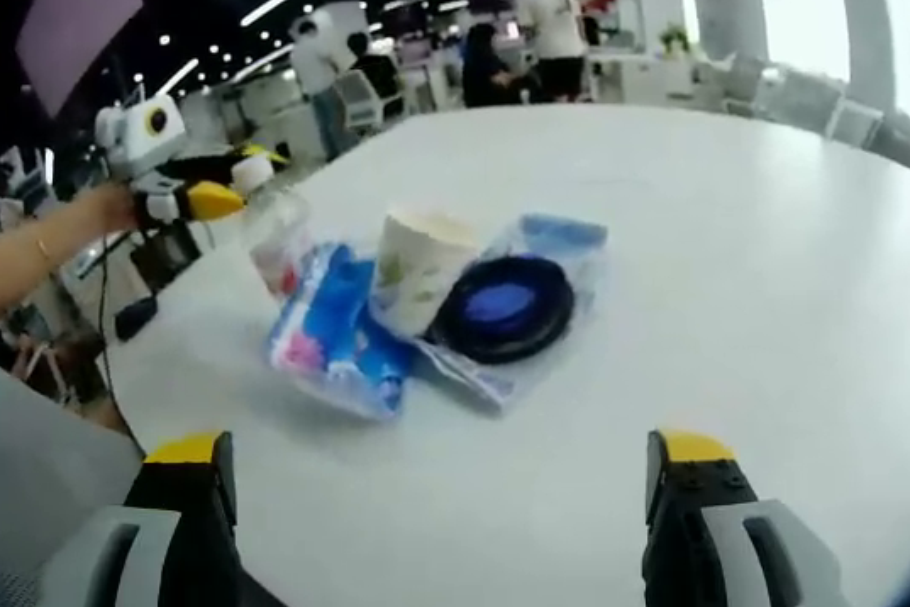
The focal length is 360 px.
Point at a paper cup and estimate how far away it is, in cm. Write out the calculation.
Pixel: (422, 272)
Edges: (379, 242), (448, 291)
Size in the image = √((448 - 379)² + (291 - 242)²) = 85 px
Actual size ≈ 5.9 cm
Depth = focal length · actual size / size in the image = 360 · 5.9 / 85 = 25.0 cm
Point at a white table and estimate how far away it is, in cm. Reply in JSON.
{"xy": [736, 322], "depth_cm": 21.9}
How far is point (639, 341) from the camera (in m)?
0.24
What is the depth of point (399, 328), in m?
0.26
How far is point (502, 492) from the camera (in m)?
0.18
